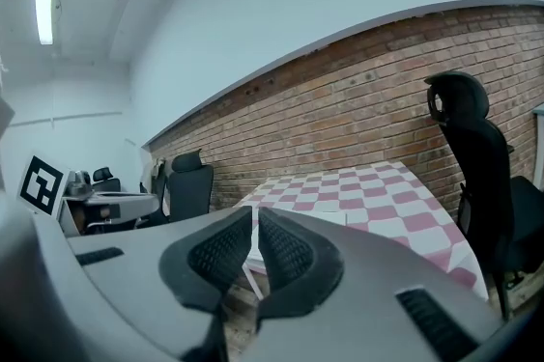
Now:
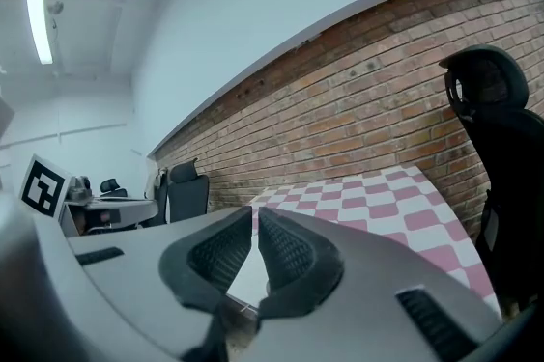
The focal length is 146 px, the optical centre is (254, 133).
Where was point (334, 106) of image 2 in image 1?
[335, 108]
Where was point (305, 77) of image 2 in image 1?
[312, 81]
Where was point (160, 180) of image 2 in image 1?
[158, 170]
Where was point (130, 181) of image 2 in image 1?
[124, 170]
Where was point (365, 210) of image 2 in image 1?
[360, 192]
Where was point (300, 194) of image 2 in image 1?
[302, 182]
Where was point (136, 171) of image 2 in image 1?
[130, 160]
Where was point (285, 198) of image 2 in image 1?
[288, 185]
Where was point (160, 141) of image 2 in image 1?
[159, 131]
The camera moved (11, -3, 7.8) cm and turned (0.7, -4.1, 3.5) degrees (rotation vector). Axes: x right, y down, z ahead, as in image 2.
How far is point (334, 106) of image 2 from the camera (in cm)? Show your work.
Same point in image 1: (335, 108)
Lens distortion: too large to triangulate
Estimated depth: about 61.5 cm
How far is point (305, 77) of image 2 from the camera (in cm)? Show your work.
Same point in image 1: (312, 81)
Lens distortion: small
Corrected for the turn = (312, 81) rotated by (-0.7, 4.1, -3.5) degrees = (321, 78)
Parallax in x = 321 - 305 = 16 px
Pixels from centre = 321 - 254 = 67 px
Depth = (focal length * move right - pixels from centre * move ahead) / parallax = (146 * 11 - 67 * 7.8) / 16 = (1606 - 522.6) / 16 = 1083.4 / 16 = 67.7 cm
